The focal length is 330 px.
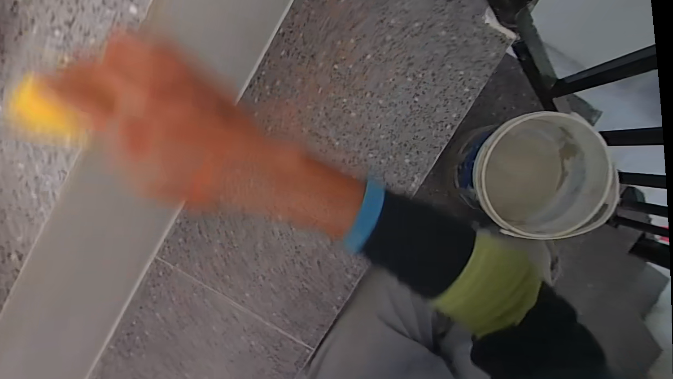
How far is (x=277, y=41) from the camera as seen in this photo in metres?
0.44

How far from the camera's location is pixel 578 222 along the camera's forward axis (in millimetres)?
485

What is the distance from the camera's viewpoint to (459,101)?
43.9 centimetres

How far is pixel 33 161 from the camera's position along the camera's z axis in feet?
0.82

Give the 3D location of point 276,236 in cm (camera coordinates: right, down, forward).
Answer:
(-8.8, 6.8, 47.7)

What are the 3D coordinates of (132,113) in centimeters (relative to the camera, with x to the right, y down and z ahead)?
(-11.2, -4.1, 17.8)

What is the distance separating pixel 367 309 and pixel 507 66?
524 mm

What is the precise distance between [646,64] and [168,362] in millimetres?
745

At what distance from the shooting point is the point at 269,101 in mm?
454

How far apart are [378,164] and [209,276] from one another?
300mm

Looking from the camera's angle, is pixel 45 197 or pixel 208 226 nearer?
pixel 45 197

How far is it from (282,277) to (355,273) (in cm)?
10.8

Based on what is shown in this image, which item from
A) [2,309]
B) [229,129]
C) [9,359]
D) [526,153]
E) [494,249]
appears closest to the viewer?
[494,249]

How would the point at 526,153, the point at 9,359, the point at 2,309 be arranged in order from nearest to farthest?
the point at 2,309 → the point at 9,359 → the point at 526,153

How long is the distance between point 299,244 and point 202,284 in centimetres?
16.1

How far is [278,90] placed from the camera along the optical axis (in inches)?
17.76

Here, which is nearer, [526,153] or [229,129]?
[229,129]

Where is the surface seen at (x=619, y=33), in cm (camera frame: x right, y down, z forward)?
(34.9, -19.2, 40.3)

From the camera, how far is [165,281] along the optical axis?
0.49 meters

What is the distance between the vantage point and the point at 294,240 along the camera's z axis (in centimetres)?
47.6

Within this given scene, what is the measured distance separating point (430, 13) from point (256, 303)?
473mm

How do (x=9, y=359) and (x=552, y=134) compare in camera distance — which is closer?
(x=9, y=359)

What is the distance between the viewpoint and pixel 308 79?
0.45m
